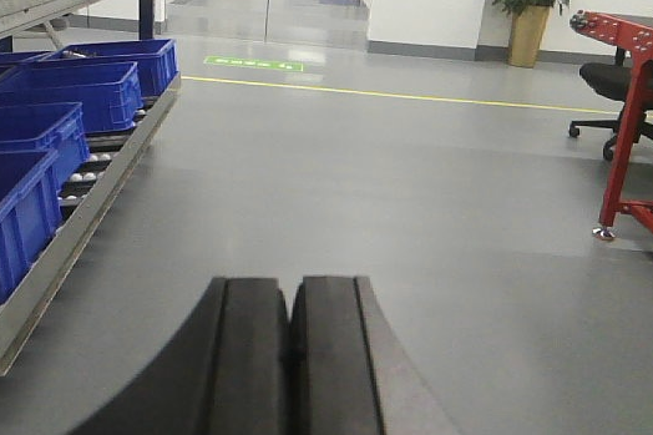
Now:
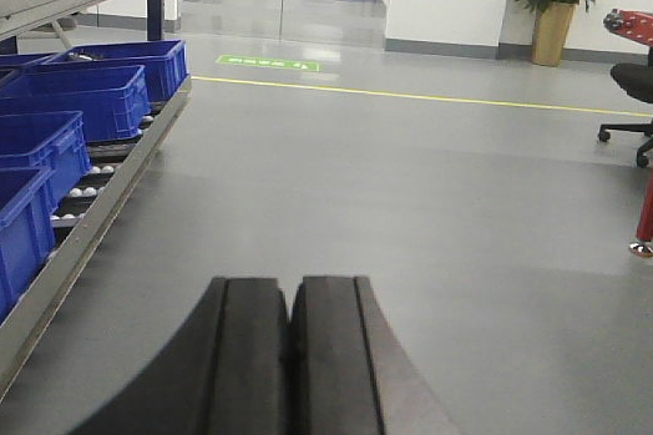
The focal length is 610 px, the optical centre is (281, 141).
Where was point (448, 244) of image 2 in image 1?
[424, 230]
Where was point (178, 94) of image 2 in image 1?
[168, 92]
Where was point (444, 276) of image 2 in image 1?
[420, 257]
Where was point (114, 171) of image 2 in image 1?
[111, 159]
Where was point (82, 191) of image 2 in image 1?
[83, 176]
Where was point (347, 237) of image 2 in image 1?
[330, 223]
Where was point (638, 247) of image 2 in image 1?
[600, 231]
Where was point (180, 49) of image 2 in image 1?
[170, 47]
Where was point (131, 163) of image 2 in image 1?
[127, 152]
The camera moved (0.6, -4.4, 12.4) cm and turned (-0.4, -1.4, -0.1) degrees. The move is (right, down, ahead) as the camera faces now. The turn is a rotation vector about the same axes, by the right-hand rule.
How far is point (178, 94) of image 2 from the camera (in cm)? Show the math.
Match in image 1: (168, 92)
Lens distortion: small
Corrected for the turn = (168, 92) rotated by (0.4, 1.4, 0.1) degrees = (183, 88)
Parallax in y = 88 − 94 = -6 px, too small to triangulate
Depth ≈ 236.6 cm
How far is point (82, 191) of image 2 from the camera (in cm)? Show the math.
Match in image 1: (83, 176)
Lens distortion: small
Corrected for the turn = (83, 176) rotated by (0.4, 1.4, 0.1) degrees = (99, 171)
Parallax in y = 171 − 191 = -20 px
Pixels from centre = 171 − 141 = 30 px
Depth = (focal length × move down − pixels from centre × move ahead) / parallax = (610 × (-4.4) − 30 × 12.4) / (-20) = (-2684 − 372) / (-20) = -3056 / (-20) = 152.8 cm
